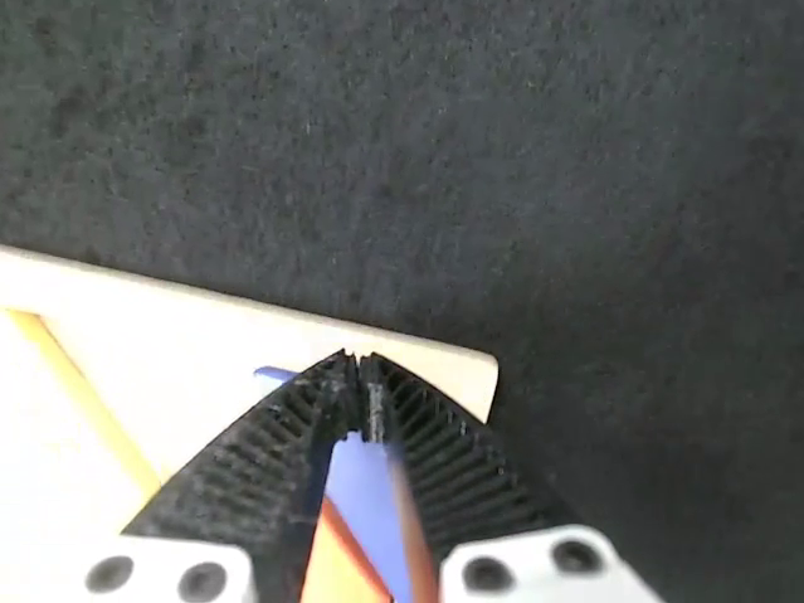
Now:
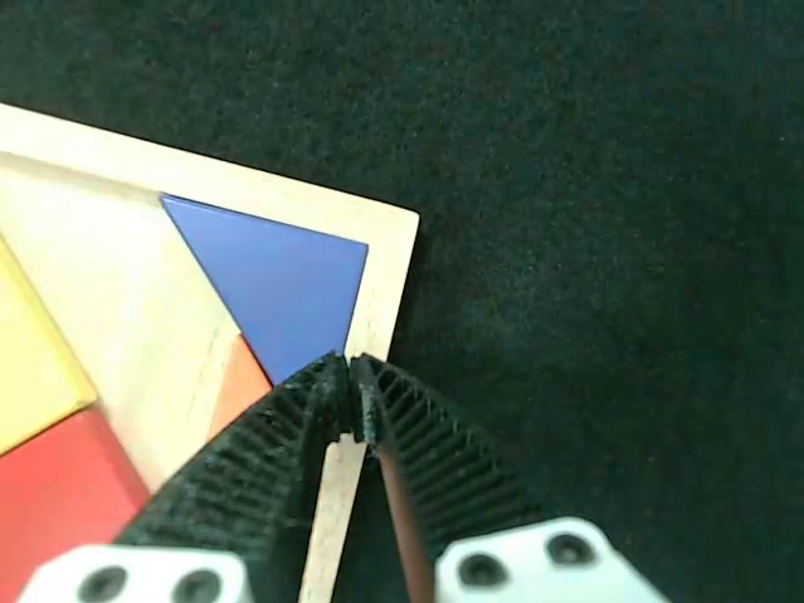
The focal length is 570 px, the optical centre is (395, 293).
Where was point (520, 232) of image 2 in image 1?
[609, 366]
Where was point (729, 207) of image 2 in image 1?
out of view
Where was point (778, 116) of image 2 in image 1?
out of view
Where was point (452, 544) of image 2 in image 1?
on the gripper
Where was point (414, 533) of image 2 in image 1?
on the gripper
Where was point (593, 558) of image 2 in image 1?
on the gripper
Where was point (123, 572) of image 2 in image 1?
on the gripper
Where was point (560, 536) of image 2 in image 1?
on the gripper
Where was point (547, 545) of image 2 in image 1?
on the gripper
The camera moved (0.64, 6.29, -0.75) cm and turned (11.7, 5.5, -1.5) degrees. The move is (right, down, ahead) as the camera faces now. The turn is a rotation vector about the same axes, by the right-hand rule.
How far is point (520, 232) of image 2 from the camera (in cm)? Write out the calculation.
In image 1: (609, 366)
Lens distortion: small
With the camera's turn undone = (609, 366) rotated by (-11.7, -5.5, 1.5) degrees = (554, 490)
Parallax in y = 490 - 232 = 258 px
Pixels from centre = 490 - 293 = 197 px
Depth = (focal length * move down - pixels from centre * move ahead) / parallax = (570 * 6.29 - 197 * (-0.75)) / 258 = (3585.3 - (-147.75)) / 258 = 3733.05 / 258 = 14.5 cm
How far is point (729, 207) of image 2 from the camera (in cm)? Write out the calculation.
In image 1: out of view, so can't triangulate
Depth ~ 15.0 cm
